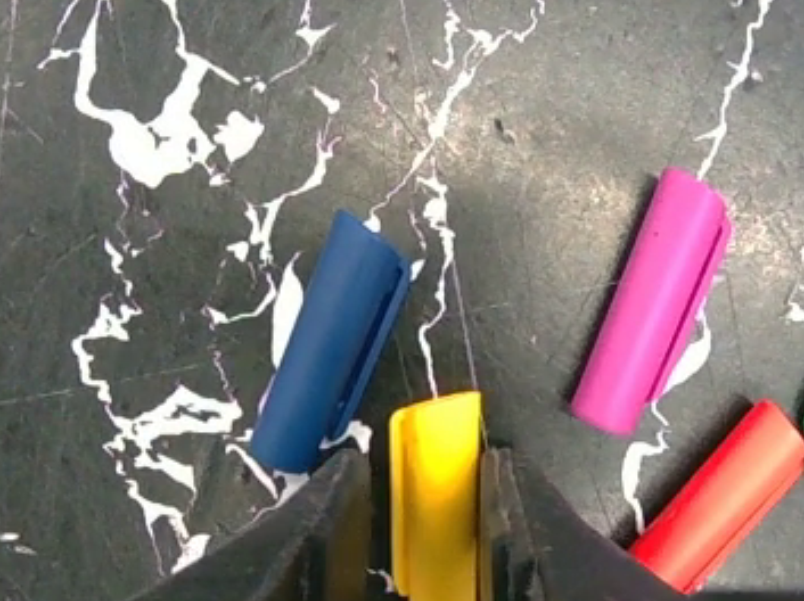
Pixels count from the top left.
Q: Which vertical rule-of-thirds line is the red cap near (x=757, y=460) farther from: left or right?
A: Left.
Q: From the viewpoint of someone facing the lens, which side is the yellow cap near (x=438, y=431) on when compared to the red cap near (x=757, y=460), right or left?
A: Right.
